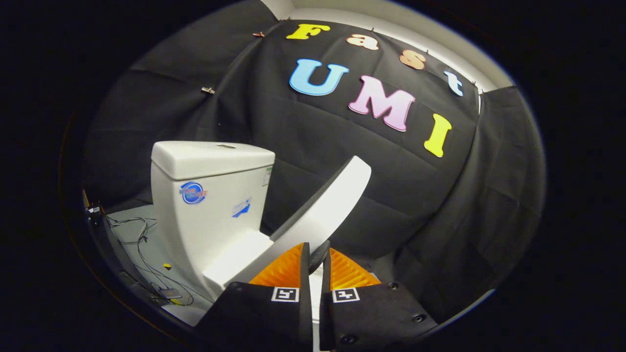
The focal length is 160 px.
true distance the surface at (277, 185) to the surface at (285, 269): 717 millimetres
the surface at (202, 87) distance to camera: 597 millimetres
the surface at (380, 270) range from camera: 763 millimetres
the surface at (285, 269) depth from viewpoint: 95 millimetres
